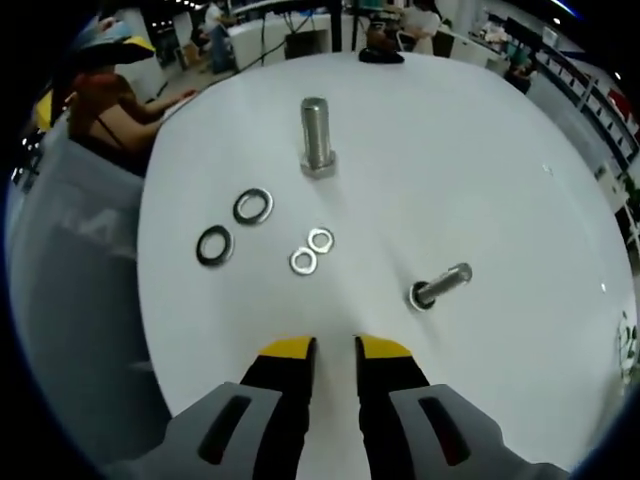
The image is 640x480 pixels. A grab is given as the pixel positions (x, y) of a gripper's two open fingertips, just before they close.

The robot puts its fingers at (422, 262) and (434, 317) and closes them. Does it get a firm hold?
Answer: Yes

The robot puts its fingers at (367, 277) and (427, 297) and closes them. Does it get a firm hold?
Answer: No

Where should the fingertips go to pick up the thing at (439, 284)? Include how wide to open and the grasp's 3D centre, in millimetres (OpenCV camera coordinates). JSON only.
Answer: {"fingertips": [[432, 258], [439, 317]], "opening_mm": 35, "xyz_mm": [62, 25, 107]}

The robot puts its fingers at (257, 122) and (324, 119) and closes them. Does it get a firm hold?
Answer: No

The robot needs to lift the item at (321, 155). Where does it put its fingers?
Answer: [[292, 136], [341, 134]]

